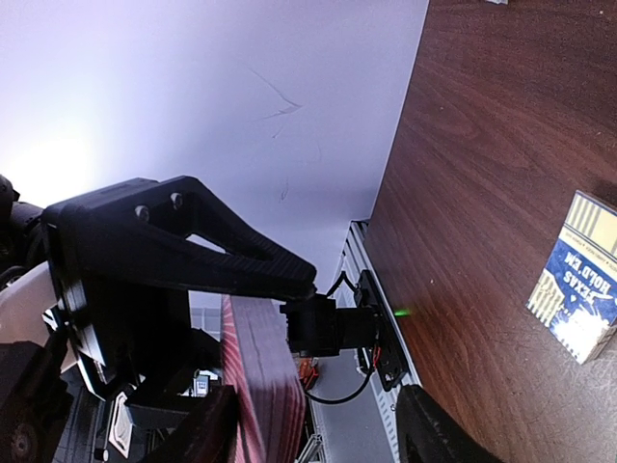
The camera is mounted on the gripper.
(1) Find the distance between point [94, 160] and the camera. Reply in plain English.
Solution: Point [94, 160] is at a depth of 19.0 inches.
(2) Am I right that point [139, 395] is closer to the camera than point [481, 193], or not? Reply YES or NO.
Solution: YES
(3) please estimate depth for point [352, 23]
Reply in plain English.
Solution: The camera's distance to point [352, 23] comes out to 15.8 inches.
(4) Tell me how far into the scene point [222, 451] sits, measured from the camera. Reply in plain English.
Solution: From the viewpoint of this photo, point [222, 451] is 2.7 inches away.
(5) Compare the depth of point [542, 26] and point [165, 43]; which is closer to the camera? Reply in plain English.
Solution: Out of point [542, 26] and point [165, 43], closest to the camera is point [542, 26].
(6) Let me check the distance from point [139, 395] to point [222, 451]. Reply in plain English.
Solution: The 3D distance between point [139, 395] and point [222, 451] comes to 3.1 inches.
